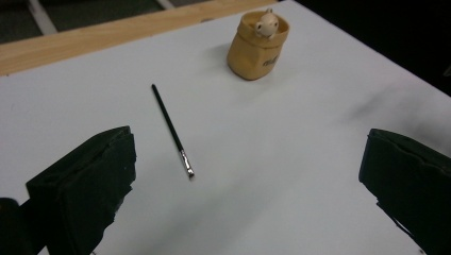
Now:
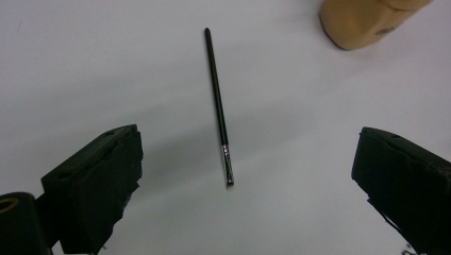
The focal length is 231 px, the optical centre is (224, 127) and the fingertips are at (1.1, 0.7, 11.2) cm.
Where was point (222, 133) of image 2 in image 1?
[178, 142]
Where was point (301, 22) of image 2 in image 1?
[216, 70]
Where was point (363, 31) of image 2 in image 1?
[254, 65]
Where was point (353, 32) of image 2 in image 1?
[249, 67]
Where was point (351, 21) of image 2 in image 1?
[245, 61]
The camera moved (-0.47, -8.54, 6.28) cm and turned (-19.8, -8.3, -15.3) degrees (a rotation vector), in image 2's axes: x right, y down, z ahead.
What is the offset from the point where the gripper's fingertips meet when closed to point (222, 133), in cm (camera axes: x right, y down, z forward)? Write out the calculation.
Match in image 1: (178, 142)
Lens distortion: small
Corrected for the turn = (178, 142) rotated by (19.8, 8.3, 15.3) degrees = (219, 53)
Shift in y = 53 - 133 = -80 px
Pixels from centre = 53 - 127 = -74 px
Depth = (focal length * move down - pixels from centre * move ahead) / shift = (231 * (-8.54) - (-74) * 6.28) / (-80) = (-1972.74 - (-464.72)) / (-80) = -1508.02 / (-80) = 18.9 cm
Right of the camera = (x - centre x) * depth / focal length = (222 - 224) * 18.9 / 231 = -0.2 cm
Down from the camera = (y - centre y) * depth / focal length = (133 - 127) * 18.9 / 231 = 0.5 cm
From the fingertips = (right, down, depth) - fingertips = (-0.2, 0.5, 18.9) - (1.1, 0.7, 11.2) = (-1.3, -0.2, 7.7) cm
Between the fingers? no
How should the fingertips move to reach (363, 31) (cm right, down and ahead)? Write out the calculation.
Match in image 1: (254, 65)
Lens distortion: small
Corrected for the turn = (254, 65) rotated by (19.8, 8.3, 15.3) degrees = (328, -19)
Shift in y = -19 - 31 = -50 px
Pixels from centre = -19 - 127 = -146 px
Depth = (focal length * move down - pixels from centre * move ahead) / shift = (231 * (-8.54) - (-146) * 6.28) / (-50) = (-1972.74 - (-916.88)) / (-50) = -1055.86 / (-50) = 21.1 cm
Right of the camera: about 12.9 cm
Down from the camera: about -8.8 cm
From the fingertips = (right, down, depth) - fingertips = (12.9, -8.8, 21.1) - (1.1, 0.7, 11.2) = (11.8, -9.5, 9.9) cm
Between the fingers? no
